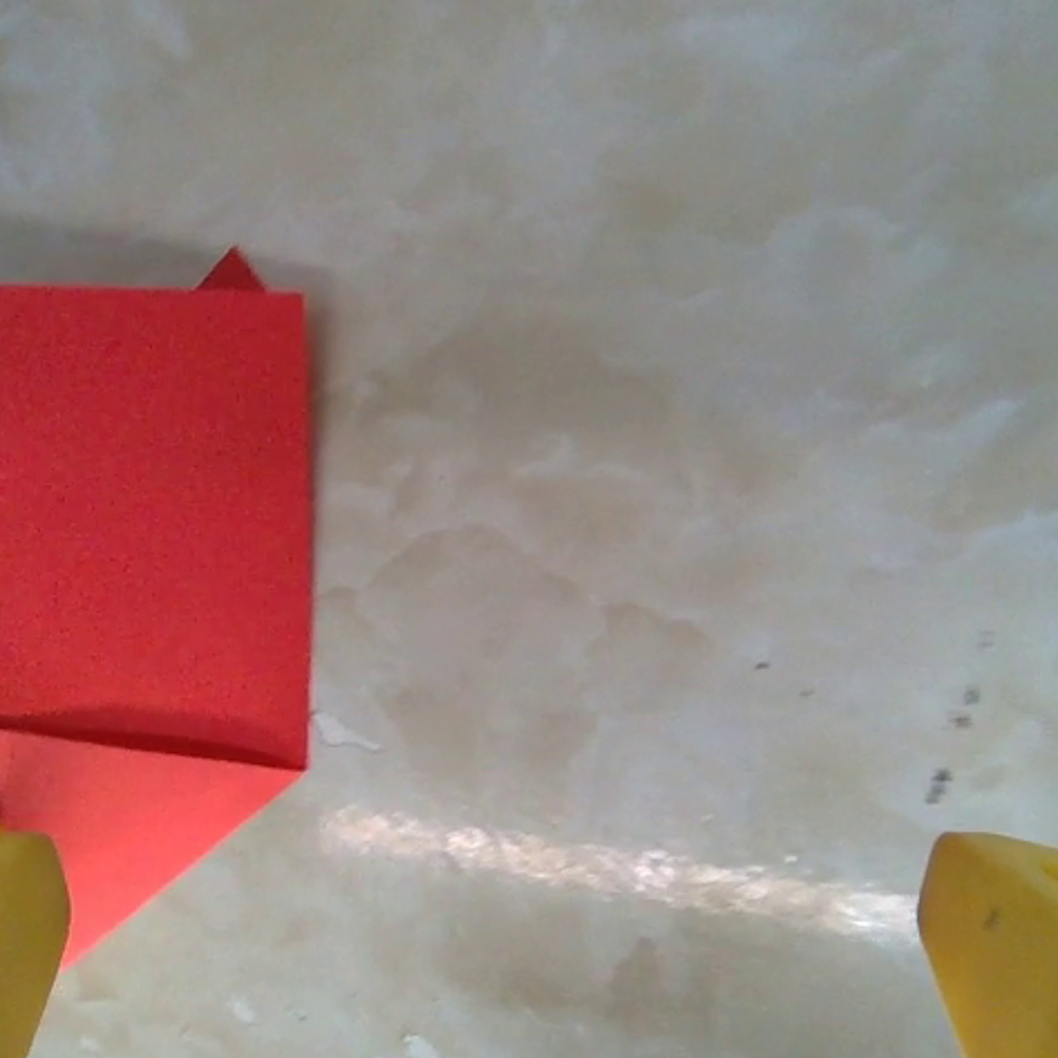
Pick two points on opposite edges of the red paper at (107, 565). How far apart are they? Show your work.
Actual size ≈ 14.2 cm
Opposite edges: (81, 289), (140, 904)
Size in the image = √((140 − 81)² + (904 − 289)²) = 618 px
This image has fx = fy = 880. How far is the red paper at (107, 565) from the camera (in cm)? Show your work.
Distance = focal length × actual size / size in the image = 880 × 14.2 / 618 = 20.2 cm
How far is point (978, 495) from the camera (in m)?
0.135
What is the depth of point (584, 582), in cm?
16.1
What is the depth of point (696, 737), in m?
0.157
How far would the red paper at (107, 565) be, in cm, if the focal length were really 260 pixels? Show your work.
Distance = focal length × actual size / size in the image = 260 × 14.2 / 618 = 6.0 cm
